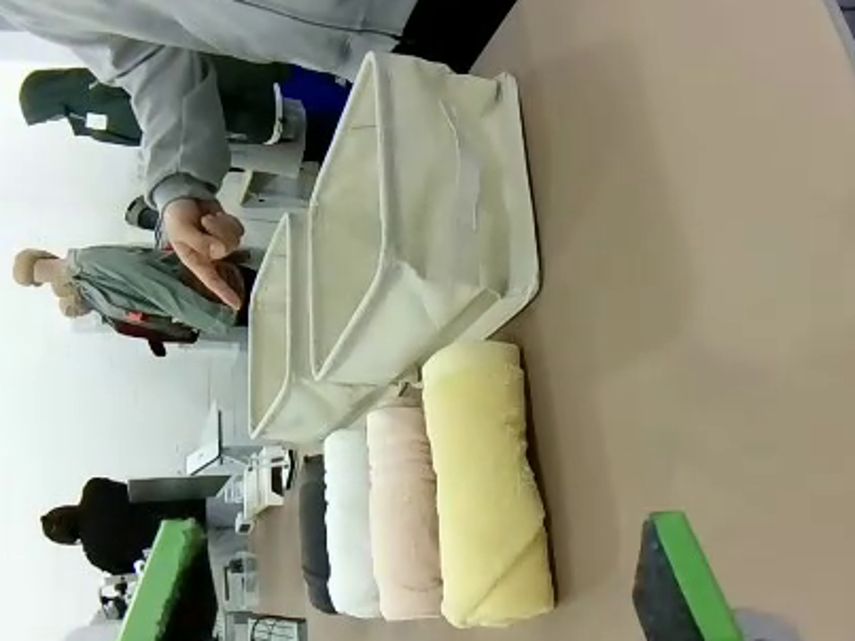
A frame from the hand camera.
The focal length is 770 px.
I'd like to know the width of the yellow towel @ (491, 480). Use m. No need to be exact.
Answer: About 0.08 m, judging by the image.
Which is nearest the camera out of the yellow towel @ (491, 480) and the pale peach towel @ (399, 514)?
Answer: The yellow towel is closest.
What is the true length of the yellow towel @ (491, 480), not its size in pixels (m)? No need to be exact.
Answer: Around 0.21 m long.
